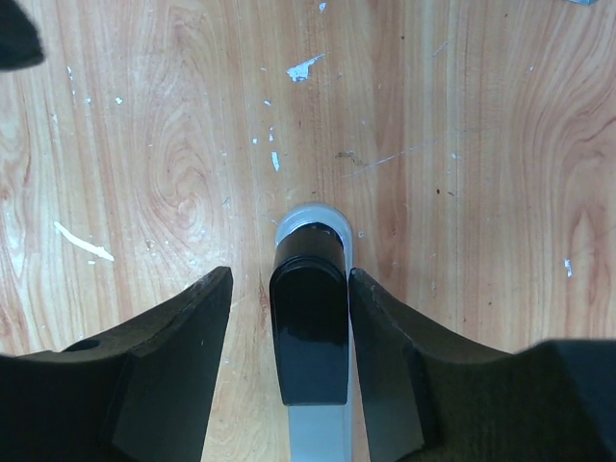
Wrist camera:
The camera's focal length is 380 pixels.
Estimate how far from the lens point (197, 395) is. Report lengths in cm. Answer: 10.4 centimetres
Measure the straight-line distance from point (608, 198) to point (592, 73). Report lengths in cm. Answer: 5.8 centimetres
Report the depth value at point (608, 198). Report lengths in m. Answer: 0.175 metres
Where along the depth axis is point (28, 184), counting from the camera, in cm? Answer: 18.4 centimetres
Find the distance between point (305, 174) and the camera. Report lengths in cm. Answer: 17.9 centimetres
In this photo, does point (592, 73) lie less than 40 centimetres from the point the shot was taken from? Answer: yes
